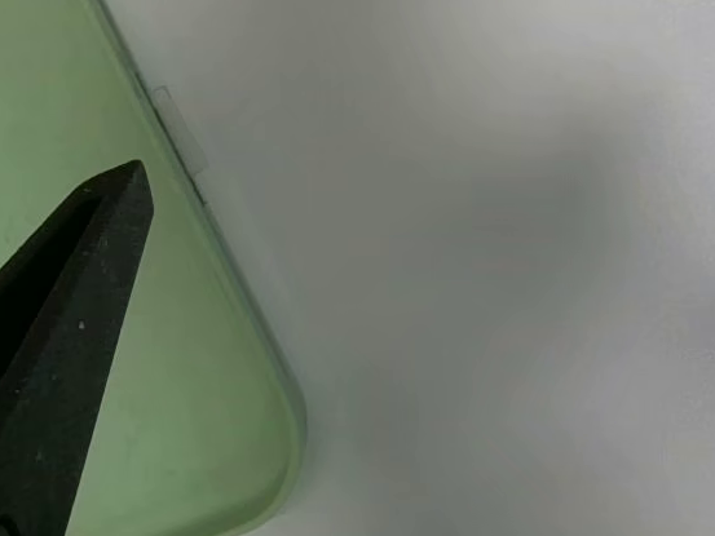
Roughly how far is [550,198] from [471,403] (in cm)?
6.6

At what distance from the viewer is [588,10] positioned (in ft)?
0.731

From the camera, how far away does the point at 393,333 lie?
0.847ft

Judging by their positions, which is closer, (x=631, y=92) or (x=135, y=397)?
(x=631, y=92)

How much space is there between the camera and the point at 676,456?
0.768ft

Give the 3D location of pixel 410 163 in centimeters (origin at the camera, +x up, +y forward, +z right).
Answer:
(3.1, 24.8, 1.6)

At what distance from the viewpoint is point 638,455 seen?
0.238 m

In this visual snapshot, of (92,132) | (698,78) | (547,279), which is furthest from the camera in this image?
(92,132)

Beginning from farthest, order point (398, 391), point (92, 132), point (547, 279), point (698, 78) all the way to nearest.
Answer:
point (92, 132)
point (398, 391)
point (547, 279)
point (698, 78)

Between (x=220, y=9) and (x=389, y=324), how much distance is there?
112 mm

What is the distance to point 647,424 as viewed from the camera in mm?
236

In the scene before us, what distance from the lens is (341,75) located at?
0.250 m

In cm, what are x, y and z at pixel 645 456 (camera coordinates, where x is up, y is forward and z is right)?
(-5.4, 23.7, 8.2)

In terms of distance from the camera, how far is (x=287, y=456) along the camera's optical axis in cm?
27.6

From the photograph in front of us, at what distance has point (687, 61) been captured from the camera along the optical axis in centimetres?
21.6

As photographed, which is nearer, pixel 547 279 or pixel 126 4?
pixel 547 279

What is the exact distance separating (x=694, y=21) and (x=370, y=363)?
0.446ft

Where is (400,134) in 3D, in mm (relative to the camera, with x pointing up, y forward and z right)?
(40, 247, 13)

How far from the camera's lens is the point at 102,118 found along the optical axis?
280mm

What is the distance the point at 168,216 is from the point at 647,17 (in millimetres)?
159

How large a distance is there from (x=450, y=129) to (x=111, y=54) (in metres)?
0.112

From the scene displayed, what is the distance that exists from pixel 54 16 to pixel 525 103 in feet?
0.525

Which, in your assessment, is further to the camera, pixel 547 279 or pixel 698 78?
pixel 547 279
